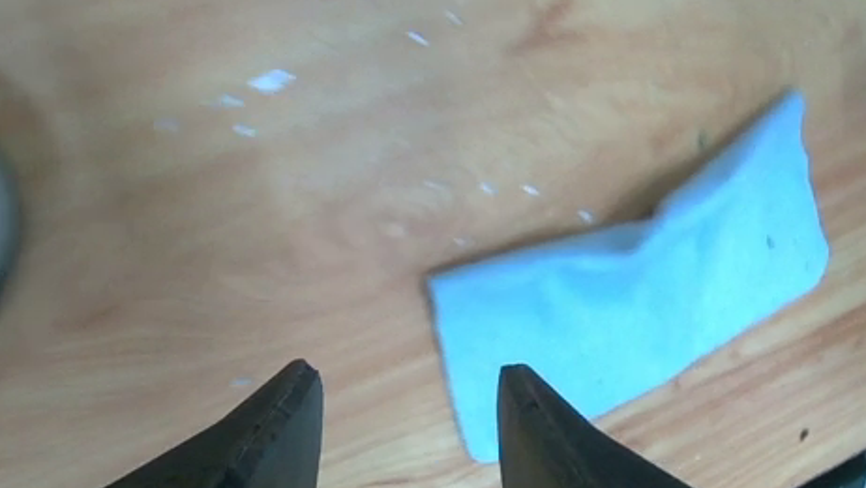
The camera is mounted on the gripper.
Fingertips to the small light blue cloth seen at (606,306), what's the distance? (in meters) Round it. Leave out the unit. 0.12
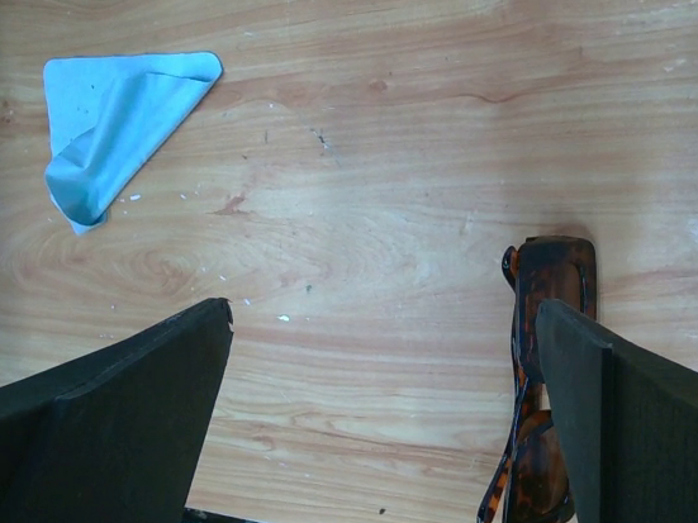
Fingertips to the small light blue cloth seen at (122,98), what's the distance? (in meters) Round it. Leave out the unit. 0.25
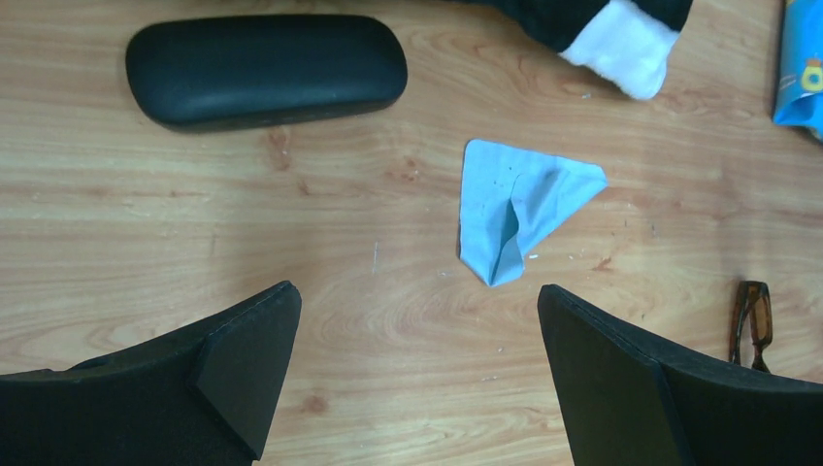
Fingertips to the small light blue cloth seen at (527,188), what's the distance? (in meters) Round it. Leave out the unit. 0.22
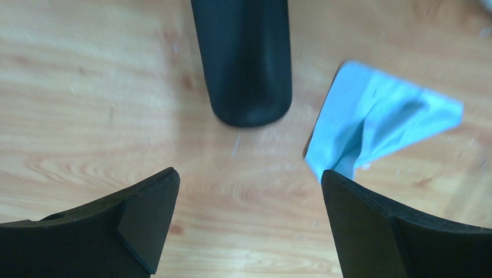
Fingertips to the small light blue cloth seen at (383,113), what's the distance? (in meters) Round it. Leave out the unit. 0.15
